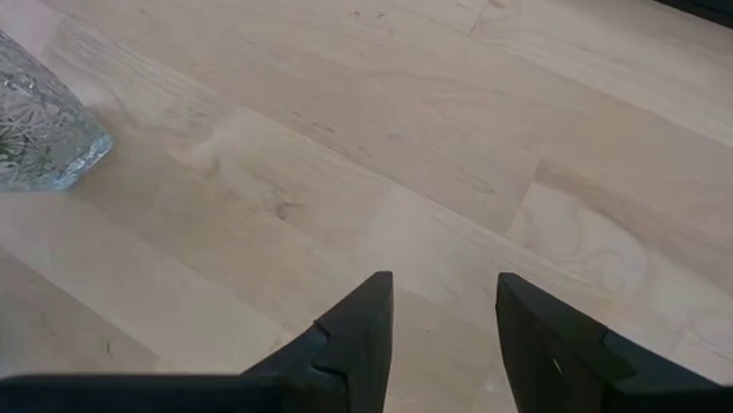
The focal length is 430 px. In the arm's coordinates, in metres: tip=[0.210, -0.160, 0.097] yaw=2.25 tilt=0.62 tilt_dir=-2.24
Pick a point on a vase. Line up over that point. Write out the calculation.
Vase: at (47, 140)
Where the gripper would land: (462, 301)
Error right in the picture ≈ -0.201 m
Error up in the picture ≈ 0.076 m
Picture right, in the arm's axes = (cos(yaw), sin(yaw)) = (cos(2.25), sin(2.25)) = (-0.628, 0.778)
Picture up, in the arm's axes = (-sin(yaw), cos(yaw)) = (-0.778, -0.628)
Move = error right · picture right + error up · picture up = -0.201 · (-0.628, 0.778) + 0.076 · (-0.778, -0.628) = (0.067, -0.204) m
New position = tip + move = (0.210, -0.160) + (0.067, -0.204) = (0.277, -0.364) m
Length of the move = √(0.067² + (-0.204)²) = 0.215 m
Lined up already (within 0.02 m)? 0.215 ≥ 0.02, so no
